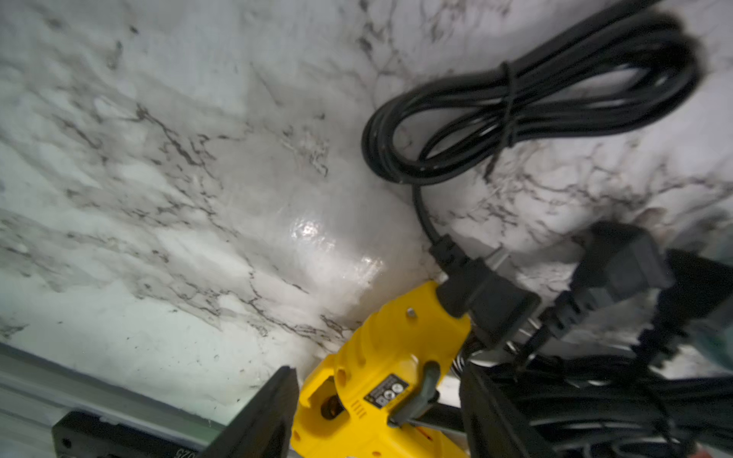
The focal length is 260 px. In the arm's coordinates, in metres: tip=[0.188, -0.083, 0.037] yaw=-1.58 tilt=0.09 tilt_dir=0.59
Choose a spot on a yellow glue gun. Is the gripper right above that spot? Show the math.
Yellow glue gun: at (380, 356)
Going straight down, the gripper lands at: (375, 377)
Offset right in the image: about 0.002 m
Offset up in the image: about 0.007 m
Image right, in the arm's axes = (cos(yaw), sin(yaw)) = (cos(-1.58), sin(-1.58)) = (-0.009, -1.000)
Image up, in the arm's axes = (-sin(yaw), cos(yaw)) = (1.000, -0.009)
Move = offset right * image right + offset up * image up = 0.002 * (-0.009, -1.000) + 0.007 * (1.000, -0.009) = (0.007, -0.002) m
New position = tip + move = (0.188, -0.083) + (0.007, -0.002) = (0.195, -0.085) m
Length of the move = sqrt(0.007^2 + (-0.002)^2) = 0.007 m
Lined up (within 0.02 m)? 0.007 < 0.02, so yes
